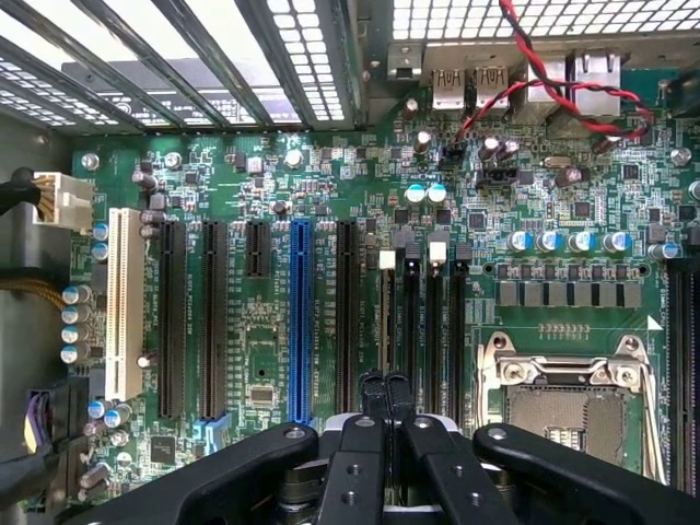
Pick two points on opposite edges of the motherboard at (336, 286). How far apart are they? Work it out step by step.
True span ≈ 26.9 cm
Edges: (68, 295), (668, 276)
Apparent span = √((668 - 68)² + (295 - 276)²) = 600 px
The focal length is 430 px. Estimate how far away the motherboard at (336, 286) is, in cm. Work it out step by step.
Distance = focal length · true span / apparent span = 430 · 26.9 / 600 = 19.3 cm
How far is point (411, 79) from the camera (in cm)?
17.1
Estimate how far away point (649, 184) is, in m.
0.19
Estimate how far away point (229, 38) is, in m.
0.12
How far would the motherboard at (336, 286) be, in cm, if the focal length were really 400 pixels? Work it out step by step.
Distance = focal length · true span / apparent span = 400 · 26.9 / 600 = 17.9 cm
